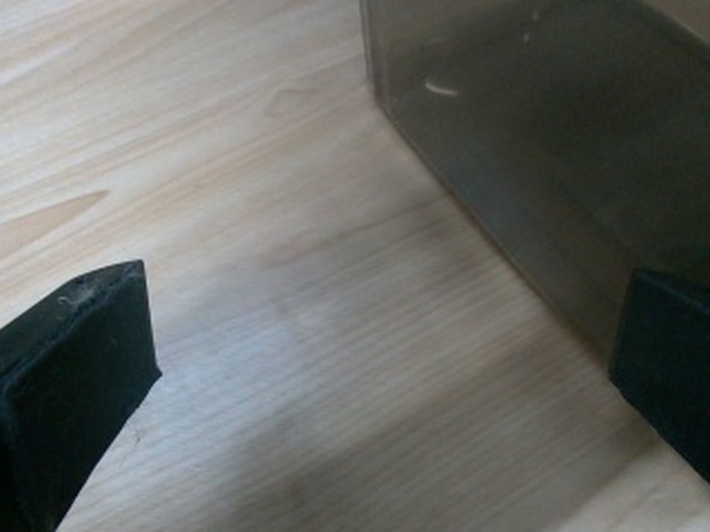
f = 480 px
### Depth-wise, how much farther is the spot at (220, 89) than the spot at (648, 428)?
5.8 centimetres.

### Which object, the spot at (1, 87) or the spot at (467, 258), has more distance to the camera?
The spot at (1, 87).

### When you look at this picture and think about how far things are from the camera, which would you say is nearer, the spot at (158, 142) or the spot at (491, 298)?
The spot at (491, 298).

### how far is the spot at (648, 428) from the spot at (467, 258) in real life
6.6 centimetres.

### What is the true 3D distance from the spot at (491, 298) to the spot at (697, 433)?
7.2 centimetres.

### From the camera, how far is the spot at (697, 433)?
7.6 centimetres.

